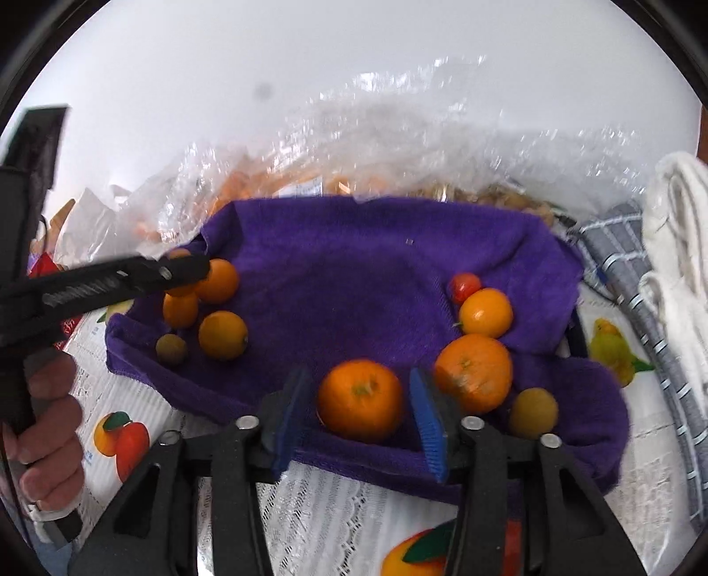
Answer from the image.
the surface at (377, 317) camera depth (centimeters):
18
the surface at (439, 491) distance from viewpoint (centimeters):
10
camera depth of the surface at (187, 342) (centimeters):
18
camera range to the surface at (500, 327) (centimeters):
14
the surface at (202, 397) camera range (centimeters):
12
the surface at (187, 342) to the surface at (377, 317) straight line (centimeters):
15
